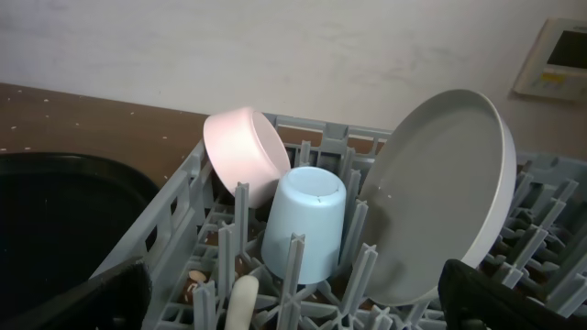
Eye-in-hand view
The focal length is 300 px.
How far am I from the fork handle, measured at the fingertips, in meters? 0.159 m.
Lateral offset, tool tip to the bowl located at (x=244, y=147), in meters? 0.046 m left.
lateral offset of the upside-down cup from the gripper fingers, in meters? 0.012 m right.
How far left or right of the fingertips is the upright plate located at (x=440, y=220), in meters? 0.111 m right.
